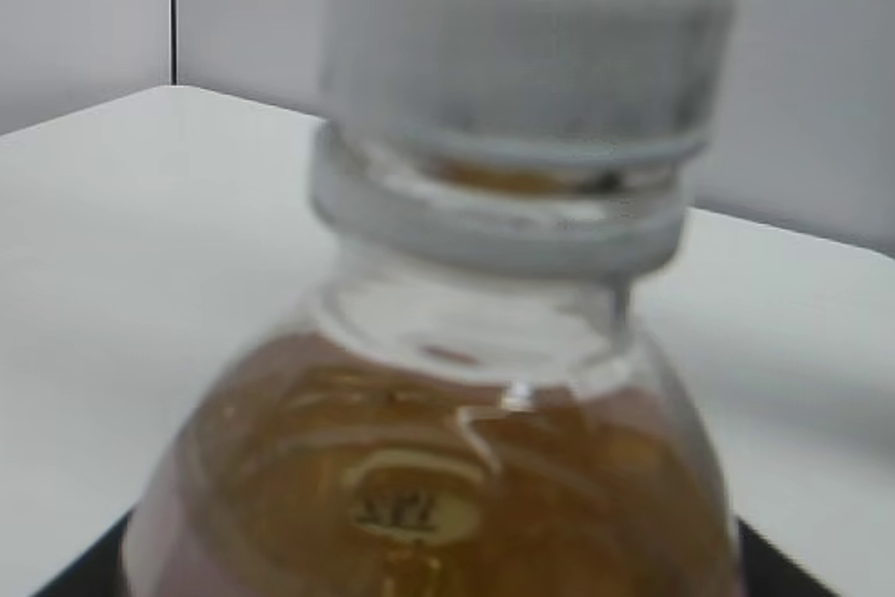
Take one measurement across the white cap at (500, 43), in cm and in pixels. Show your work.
Actual size ≈ 28.9 cm
Edge pixels: (326, 29), (719, 62)
Size in pixels = sqrt((719 - 326)^2 + (62 - 29)^2) = 394 px
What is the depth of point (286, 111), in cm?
71.1
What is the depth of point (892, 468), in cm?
37.8
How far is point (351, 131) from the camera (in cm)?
66.9
